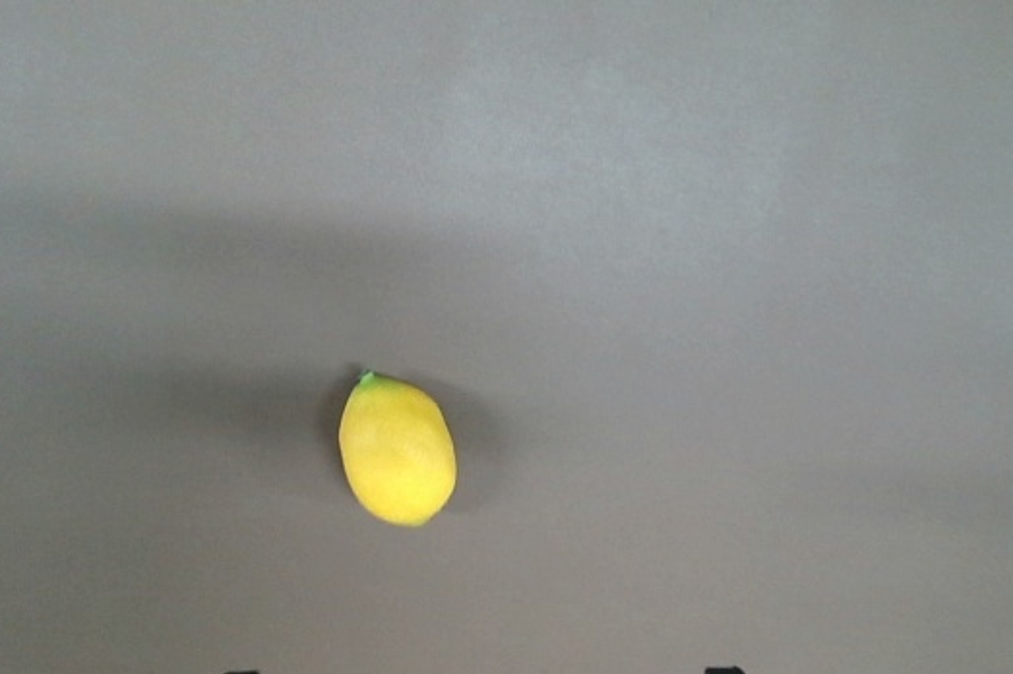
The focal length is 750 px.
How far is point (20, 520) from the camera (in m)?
0.439
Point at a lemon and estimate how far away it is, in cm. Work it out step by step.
Pixel: (399, 461)
Edge pixels: (376, 516), (419, 387)
Apparent size = sqrt((419 - 376)^2 + (516 - 387)^2) = 136 px
Actual size ≈ 7.4 cm
Distance from the camera = focal length * actual size / apparent size = 750 * 7.4 / 136 = 40.8 cm
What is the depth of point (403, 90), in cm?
39.7
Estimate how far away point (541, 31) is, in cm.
39.6
